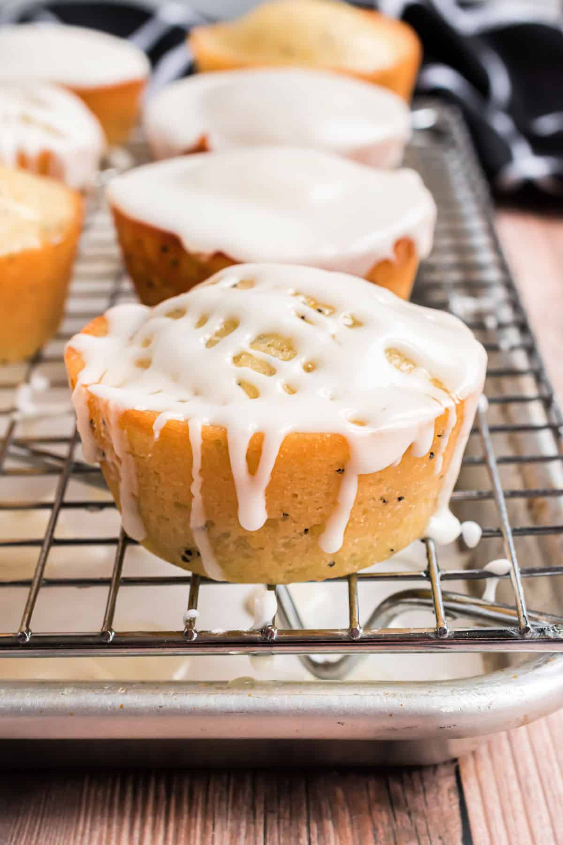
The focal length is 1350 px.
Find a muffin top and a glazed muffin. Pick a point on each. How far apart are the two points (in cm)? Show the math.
Muffin top: at (288, 372), depth ≈ 24.9 cm
Glazed muffin: at (278, 420), depth ≈ 23.8 cm
Offset in the image plane ≈ 0.9 cm
Depth offset = 24.9 - 23.8 = 1.1 cm
Total distance = √(offset in the image plane² + depth offset²) = √(0.9² + 1.1²) = 1.4 cm
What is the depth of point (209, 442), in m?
0.239
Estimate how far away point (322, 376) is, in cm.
24.8
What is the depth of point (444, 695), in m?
0.230
